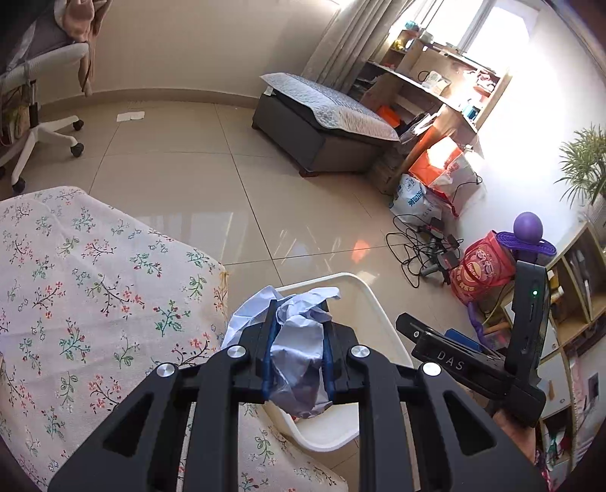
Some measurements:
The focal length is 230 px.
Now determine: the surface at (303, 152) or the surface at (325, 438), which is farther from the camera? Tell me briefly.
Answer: It's the surface at (303, 152).
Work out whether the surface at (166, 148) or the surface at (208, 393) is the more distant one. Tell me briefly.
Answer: The surface at (166, 148) is more distant.
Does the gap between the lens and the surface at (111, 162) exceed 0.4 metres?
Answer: Yes.
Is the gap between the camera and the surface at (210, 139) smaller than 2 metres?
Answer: Yes.
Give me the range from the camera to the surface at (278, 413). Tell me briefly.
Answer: I'd say 0.214 metres.
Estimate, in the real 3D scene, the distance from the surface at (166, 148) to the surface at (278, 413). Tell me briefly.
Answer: Around 1.026 metres, point to point.
